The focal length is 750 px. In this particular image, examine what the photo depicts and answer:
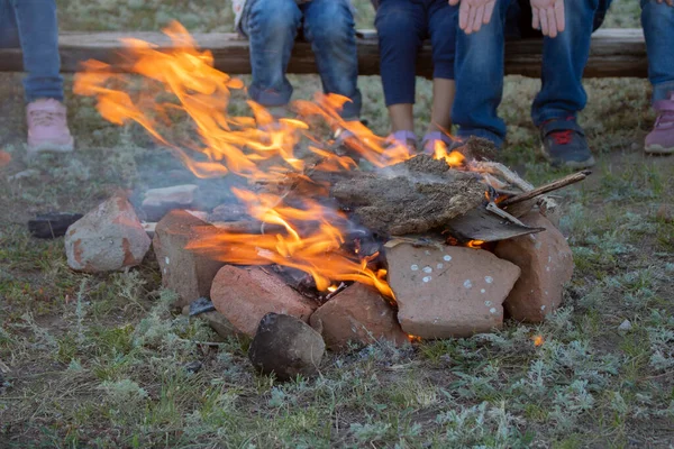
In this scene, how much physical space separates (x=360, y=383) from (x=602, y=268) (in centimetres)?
153

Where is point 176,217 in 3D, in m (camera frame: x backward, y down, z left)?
(-3.37, -0.03, 0.72)

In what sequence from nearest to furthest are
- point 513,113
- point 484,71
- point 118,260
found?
1. point 118,260
2. point 484,71
3. point 513,113

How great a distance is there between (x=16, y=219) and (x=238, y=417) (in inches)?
101

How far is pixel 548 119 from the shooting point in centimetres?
522

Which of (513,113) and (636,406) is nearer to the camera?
(636,406)

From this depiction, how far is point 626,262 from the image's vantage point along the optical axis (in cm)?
354

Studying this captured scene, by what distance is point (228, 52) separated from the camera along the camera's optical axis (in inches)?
218

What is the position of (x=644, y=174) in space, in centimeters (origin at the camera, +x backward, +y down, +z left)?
(-477, -32, -195)

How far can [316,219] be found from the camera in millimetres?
3148

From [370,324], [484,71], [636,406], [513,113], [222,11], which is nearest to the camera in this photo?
[636,406]

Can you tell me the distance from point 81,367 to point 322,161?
1.42 m

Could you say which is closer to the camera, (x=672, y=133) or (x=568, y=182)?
(x=568, y=182)

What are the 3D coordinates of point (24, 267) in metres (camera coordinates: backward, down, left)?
(-3.70, 0.21, 1.54)

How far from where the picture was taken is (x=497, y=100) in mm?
4820

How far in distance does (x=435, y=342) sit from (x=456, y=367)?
0.18 m

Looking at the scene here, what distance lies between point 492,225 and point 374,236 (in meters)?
0.48

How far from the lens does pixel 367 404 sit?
2434 millimetres

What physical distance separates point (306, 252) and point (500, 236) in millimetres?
796

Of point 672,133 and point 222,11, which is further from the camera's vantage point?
point 222,11

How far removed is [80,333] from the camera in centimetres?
292

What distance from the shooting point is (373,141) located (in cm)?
445

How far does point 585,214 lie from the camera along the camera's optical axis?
423cm
